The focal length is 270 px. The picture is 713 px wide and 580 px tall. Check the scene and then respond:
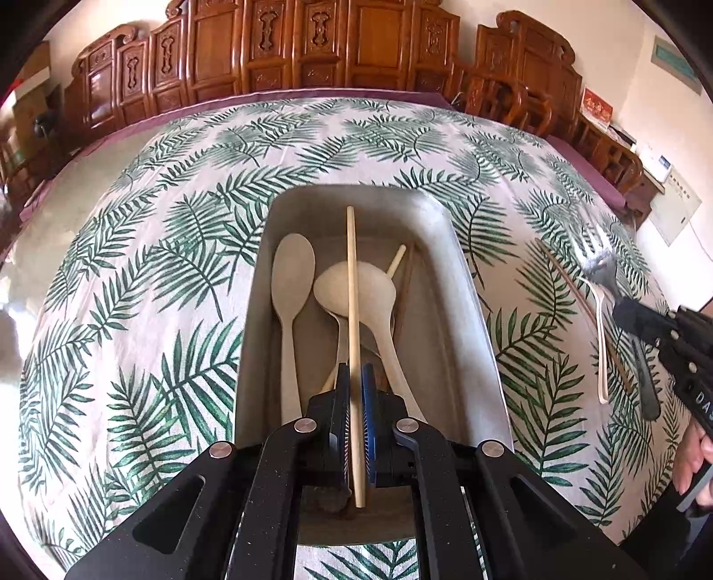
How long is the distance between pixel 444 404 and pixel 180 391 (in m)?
0.173

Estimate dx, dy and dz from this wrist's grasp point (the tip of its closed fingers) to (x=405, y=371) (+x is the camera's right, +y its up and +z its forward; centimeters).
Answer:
(3.2, -0.8, 3.8)

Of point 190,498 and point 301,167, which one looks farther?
point 301,167

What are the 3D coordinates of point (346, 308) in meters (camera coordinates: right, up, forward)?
(-0.006, -0.003, 0.171)

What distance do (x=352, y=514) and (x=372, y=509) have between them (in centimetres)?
1.2

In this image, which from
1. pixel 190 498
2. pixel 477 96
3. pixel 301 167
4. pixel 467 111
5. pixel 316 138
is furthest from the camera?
pixel 467 111

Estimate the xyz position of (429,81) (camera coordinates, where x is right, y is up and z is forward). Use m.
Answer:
(0.319, 0.966, 0.873)

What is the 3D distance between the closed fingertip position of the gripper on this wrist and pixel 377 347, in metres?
0.037

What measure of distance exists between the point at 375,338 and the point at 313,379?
0.149ft

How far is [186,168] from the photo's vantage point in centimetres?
29.0

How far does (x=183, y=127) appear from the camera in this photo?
0.383 meters

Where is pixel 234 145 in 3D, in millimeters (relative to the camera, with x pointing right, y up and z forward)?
(-176, 230, 322)

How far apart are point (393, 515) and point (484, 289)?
183 mm

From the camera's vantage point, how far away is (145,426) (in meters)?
0.130

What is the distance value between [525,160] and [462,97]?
0.684m

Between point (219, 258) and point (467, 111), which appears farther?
point (467, 111)

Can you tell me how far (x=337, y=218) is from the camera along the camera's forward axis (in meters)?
0.205

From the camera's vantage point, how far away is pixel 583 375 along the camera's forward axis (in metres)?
0.174

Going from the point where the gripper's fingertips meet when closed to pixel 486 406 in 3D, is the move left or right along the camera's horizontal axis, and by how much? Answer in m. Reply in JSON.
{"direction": "right", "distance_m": 0.068}

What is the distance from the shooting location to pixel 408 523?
0.118 meters

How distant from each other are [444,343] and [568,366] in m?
0.124

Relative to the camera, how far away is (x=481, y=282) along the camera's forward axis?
0.712 ft

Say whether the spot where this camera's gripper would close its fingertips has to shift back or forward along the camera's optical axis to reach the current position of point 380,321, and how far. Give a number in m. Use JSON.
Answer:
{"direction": "forward", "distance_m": 0.037}

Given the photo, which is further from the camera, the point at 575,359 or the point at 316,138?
the point at 316,138

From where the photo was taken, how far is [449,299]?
177mm

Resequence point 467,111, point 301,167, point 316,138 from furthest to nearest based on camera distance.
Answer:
point 467,111 > point 316,138 > point 301,167

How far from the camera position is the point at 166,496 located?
4.3 cm
